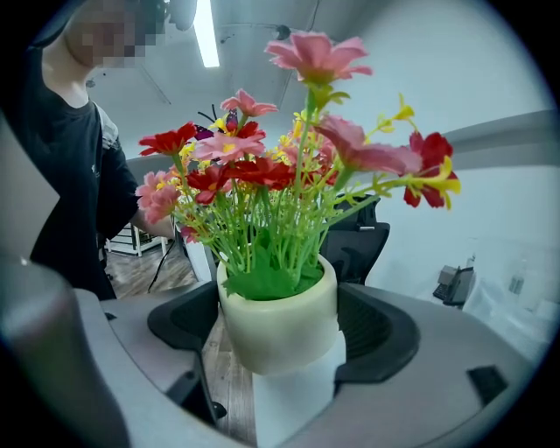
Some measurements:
Tell me which of the pot at 278,323 and point 269,102 is more distant from the lens.
=> point 269,102
What is the depth value of point 364,271, in centimetres? Round it. Number only.
=> 74
I want the depth gap: how far behind point 346,295 is point 263,101, in centimetres? Round it. Number only.
=> 208
Give me the range from the camera to point 243,252. Give it in centimetres. Round it. Number only.
=> 9
